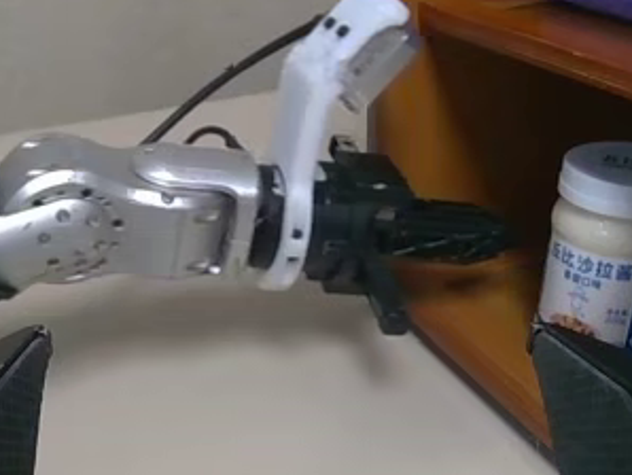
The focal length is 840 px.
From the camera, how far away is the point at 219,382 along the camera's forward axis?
1.332 ft

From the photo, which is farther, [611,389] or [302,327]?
[302,327]

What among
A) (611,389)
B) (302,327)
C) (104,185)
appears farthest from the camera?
(302,327)

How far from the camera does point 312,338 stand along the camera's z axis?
0.439m

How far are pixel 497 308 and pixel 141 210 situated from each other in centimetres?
18.3

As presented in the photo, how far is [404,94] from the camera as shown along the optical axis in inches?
15.66

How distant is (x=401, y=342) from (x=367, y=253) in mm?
90

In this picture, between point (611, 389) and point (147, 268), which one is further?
point (147, 268)

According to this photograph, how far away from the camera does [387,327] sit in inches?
14.31

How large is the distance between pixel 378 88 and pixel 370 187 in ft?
0.136

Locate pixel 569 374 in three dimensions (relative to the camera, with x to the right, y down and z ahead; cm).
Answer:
(3.0, 1.6, 10.1)

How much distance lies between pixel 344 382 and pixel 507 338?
7.9 cm

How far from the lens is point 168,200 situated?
33.2cm

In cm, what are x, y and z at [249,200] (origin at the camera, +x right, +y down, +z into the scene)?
(-2.8, -1.5, 34.0)

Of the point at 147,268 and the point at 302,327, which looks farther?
the point at 302,327

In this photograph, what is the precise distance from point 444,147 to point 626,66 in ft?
0.453

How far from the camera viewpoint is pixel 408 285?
0.431 meters

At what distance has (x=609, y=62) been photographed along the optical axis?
0.292 meters

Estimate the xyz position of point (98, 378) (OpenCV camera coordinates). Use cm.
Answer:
(-10.9, 7.0, 40.5)

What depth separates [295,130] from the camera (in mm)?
345

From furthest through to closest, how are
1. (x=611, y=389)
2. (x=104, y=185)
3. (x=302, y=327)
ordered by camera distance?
1. (x=302, y=327)
2. (x=104, y=185)
3. (x=611, y=389)

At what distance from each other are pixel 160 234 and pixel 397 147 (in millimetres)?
132

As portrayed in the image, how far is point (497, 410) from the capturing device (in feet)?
1.266
